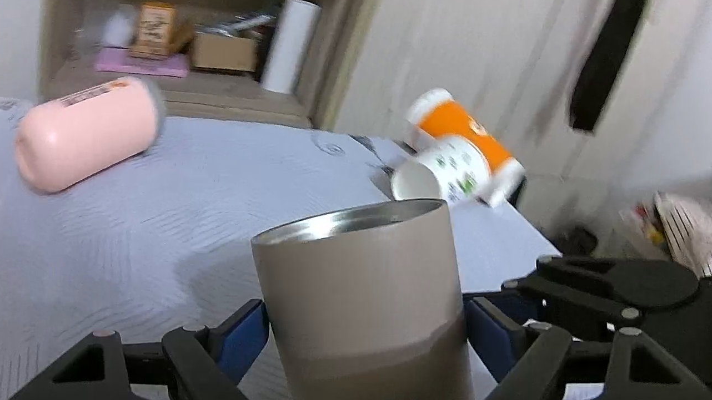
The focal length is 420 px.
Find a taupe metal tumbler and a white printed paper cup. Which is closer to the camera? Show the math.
Taupe metal tumbler: pixel (359, 289), depth ≈ 11.7 cm
White printed paper cup: pixel (442, 173), depth ≈ 34.6 cm
Compare the depths: 11.7 < 34.6
Closer to the camera: taupe metal tumbler
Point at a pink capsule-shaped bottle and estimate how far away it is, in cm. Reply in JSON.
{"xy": [87, 134], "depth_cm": 22.3}
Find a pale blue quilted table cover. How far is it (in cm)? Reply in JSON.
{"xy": [109, 228], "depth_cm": 22.1}
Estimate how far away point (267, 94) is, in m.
0.716
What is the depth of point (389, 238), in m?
0.120
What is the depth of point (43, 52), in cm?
45.8
